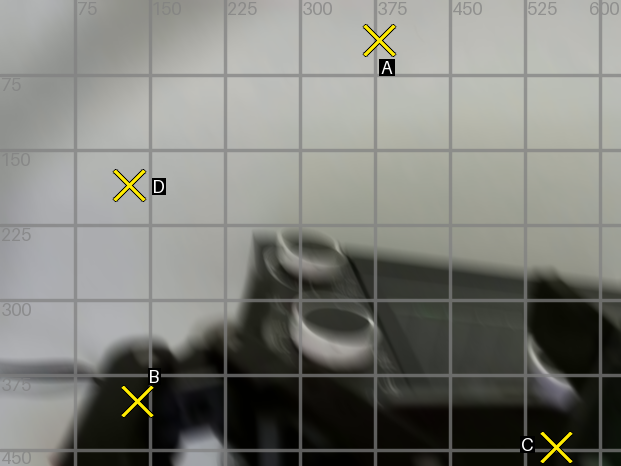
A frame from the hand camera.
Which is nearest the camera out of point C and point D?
point C
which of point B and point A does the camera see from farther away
Point A is further away.
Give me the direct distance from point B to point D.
They're about 0.283 m apart.
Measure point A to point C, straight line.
Estimated: 0.322 m.
